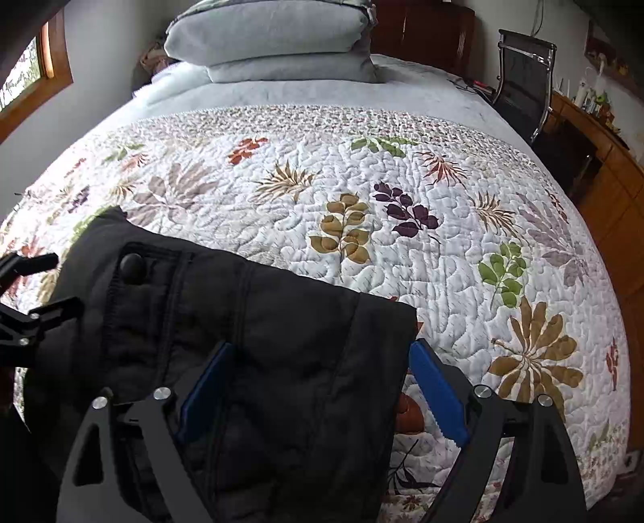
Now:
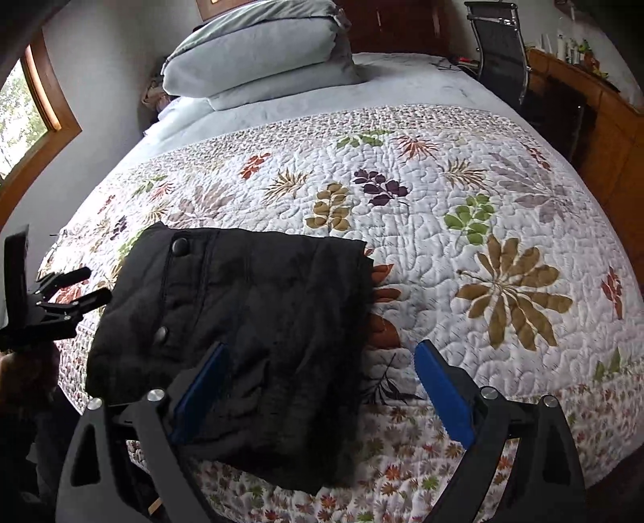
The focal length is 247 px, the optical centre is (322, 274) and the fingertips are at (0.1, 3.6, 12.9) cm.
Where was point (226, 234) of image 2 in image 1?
[205, 261]
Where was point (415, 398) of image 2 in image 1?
[431, 485]
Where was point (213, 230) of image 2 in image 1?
[186, 249]
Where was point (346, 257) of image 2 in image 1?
[395, 337]
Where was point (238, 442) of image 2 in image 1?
out of view
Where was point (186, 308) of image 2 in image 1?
[139, 371]
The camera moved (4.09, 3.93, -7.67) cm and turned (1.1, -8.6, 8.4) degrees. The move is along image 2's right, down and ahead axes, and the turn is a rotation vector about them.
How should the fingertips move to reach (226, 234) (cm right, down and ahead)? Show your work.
Match in image 1: (205, 261)
Lens distortion: small
With the camera's turn undone = (205, 261) rotated by (-1.1, 8.6, -8.4) degrees = (247, 280)
Shift in y = 280 - 234 = 46 px
Pixels from centre = 280 - 274 = 6 px
Depth = (focal length * move down - pixels from centre * move ahead) / shift = (247 * 3.93 - 6 * (-7.67)) / 46 = (970.71 - (-46.02)) / 46 = 1016.73 / 46 = 22.1 cm
Right of the camera ≈ -9.1 cm
Down from the camera ≈ -3.8 cm
From the fingertips = (right, down, depth) - fingertips = (-9.1, -3.8, 22.1) - (0.1, 3.6, 12.9) = (-9.2, -7.4, 9.2) cm
Between the fingers? no
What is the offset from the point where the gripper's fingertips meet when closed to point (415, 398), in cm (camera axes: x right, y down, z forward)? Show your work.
Match in image 1: (431, 485)
Lens distortion: too large to triangulate
Depth ≈ 17.4 cm
Right of the camera ≈ 7.6 cm
Down from the camera ≈ 10.2 cm
From the fingertips = (right, down, depth) - fingertips = (7.6, 10.2, 17.4) - (0.1, 3.6, 12.9) = (7.5, 6.6, 4.5) cm
Between the fingers? no
